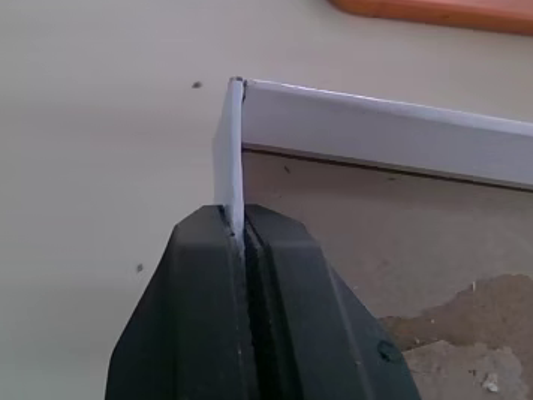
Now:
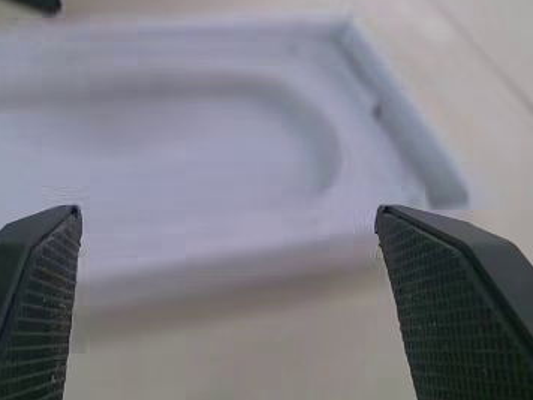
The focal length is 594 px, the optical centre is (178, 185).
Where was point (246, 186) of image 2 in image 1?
out of view
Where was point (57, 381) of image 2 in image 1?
on the gripper
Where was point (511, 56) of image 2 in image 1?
out of view
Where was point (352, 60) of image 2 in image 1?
out of view
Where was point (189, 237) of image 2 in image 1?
out of view
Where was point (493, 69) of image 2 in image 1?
out of view
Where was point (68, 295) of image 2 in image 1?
on the gripper
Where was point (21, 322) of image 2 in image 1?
on the gripper
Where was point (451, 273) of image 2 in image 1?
on the gripper
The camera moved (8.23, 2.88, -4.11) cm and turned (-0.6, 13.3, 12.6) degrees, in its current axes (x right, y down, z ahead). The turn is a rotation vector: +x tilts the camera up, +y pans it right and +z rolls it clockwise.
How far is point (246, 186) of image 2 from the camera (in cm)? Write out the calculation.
Same point in image 1: out of view, so can't triangulate
Depth by eye ~ 19.7 cm
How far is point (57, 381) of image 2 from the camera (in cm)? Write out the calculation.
Same point in image 1: it moves with the camera, so can't triangulate
Depth by eye ~ 8.2 cm
